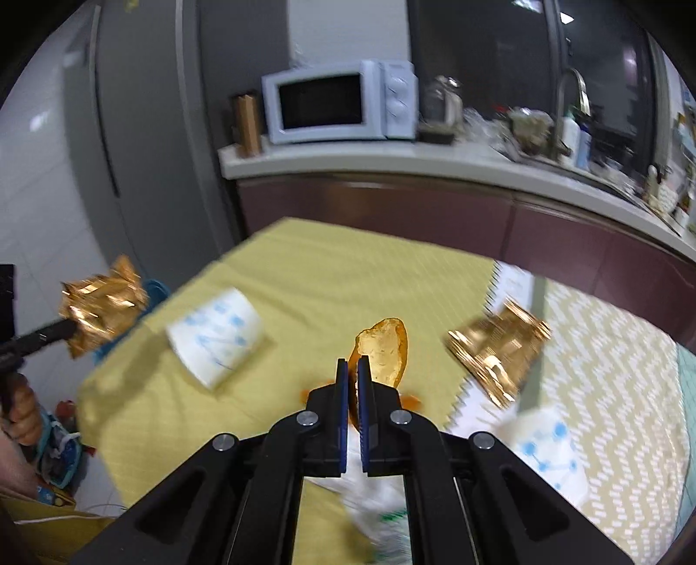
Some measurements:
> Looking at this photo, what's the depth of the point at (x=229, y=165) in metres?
0.611 meters
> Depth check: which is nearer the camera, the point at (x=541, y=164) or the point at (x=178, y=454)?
The point at (x=178, y=454)
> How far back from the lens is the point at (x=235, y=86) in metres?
0.558 meters
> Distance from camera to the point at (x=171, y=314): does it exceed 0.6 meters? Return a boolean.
False
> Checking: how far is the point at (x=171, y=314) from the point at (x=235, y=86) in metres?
0.729 meters
